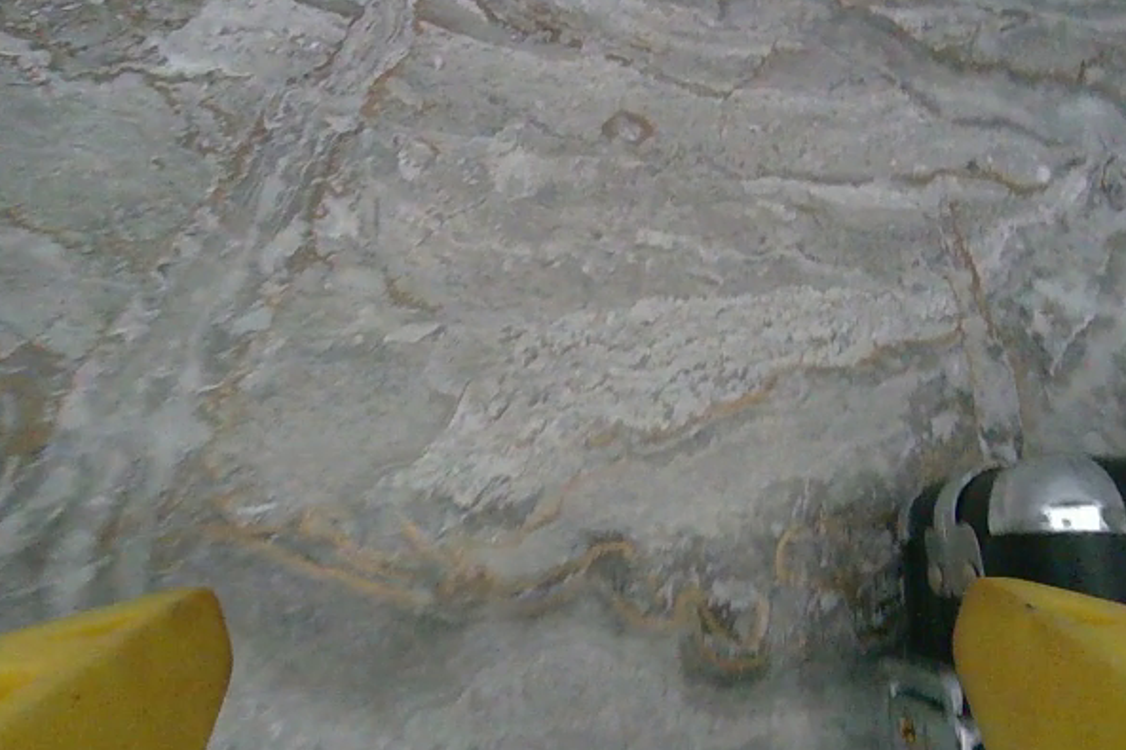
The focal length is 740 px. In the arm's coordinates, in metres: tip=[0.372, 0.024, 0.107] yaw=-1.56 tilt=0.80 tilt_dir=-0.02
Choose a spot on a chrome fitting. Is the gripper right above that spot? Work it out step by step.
Chrome fitting: at (1039, 509)
Spot straight below the gripper: (583, 618)
Error right in the image ≈ 0.078 m
Error up in the image ≈ 0.015 m
Image right, in the arm's axes = (cos(yaw), sin(yaw)) = (cos(-1.56), sin(-1.56)) = (0.011, -1.000)
Image up, in the arm's axes = (-sin(yaw), cos(yaw)) = (1.000, 0.011)
Move = error right × image right + error up × image up = 0.078 × (0.011, -1.000) + 0.015 × (1.000, 0.011) = (0.016, -0.078) m
Target = tip + move = (0.372, 0.024) + (0.016, -0.078) = (0.388, -0.054) m
Distance to move = √(0.016² + (-0.078)²) = 0.080 m
Lined up (within 0.02 m)? 0.080 ≥ 0.02, so no
